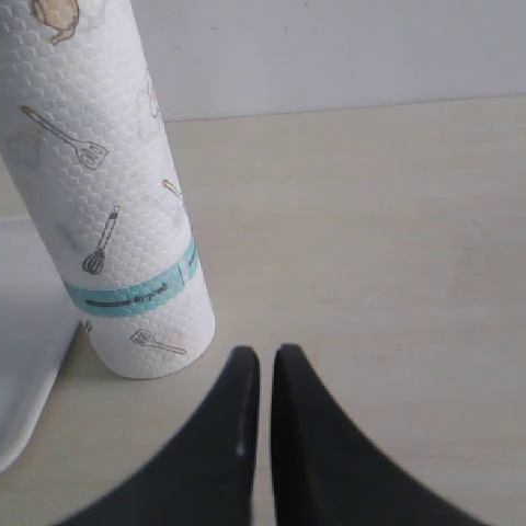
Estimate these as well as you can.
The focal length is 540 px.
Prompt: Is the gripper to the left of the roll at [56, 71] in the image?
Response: No.

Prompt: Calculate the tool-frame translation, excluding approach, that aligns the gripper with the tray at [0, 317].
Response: 19.7 centimetres left; 12.3 centimetres down.

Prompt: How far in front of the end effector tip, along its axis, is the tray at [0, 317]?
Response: 26.1 centimetres.

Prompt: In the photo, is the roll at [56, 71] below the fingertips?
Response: No.

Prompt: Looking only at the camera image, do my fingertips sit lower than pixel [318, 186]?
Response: Yes.

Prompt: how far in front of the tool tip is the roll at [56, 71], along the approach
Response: 13.6 centimetres.

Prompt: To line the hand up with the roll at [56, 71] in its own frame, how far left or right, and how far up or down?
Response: 8.7 centimetres left; 5.9 centimetres up.

